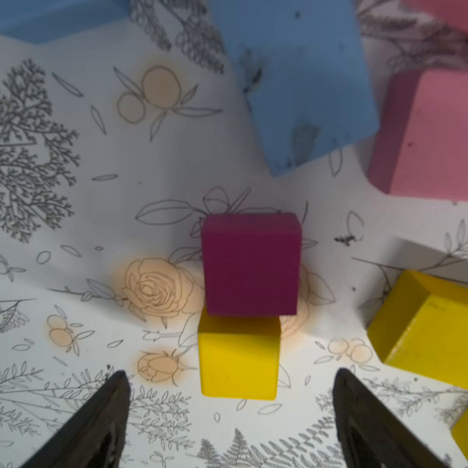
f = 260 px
Q: Suppose the light blue block at [292, 43] is pushed on its right side, camera view. Does it slide toward the short yellow block at [446, 332]?
A: no
Q: In a left-right mirrored copy of the photo, which side of the short yellow block at [446, 332] is the light blue block at [292, 43] on, right or left?
A: right
Q: Which of the small magenta cube at [251, 244] or the short yellow block at [446, 332] survives longer if the picture is cropped upward from its bottom?
A: the small magenta cube
Q: Cropping slivers off the image's lower edge, which object is lost sooner, the light blue block at [292, 43] or the small magenta cube at [251, 244]?
A: the small magenta cube
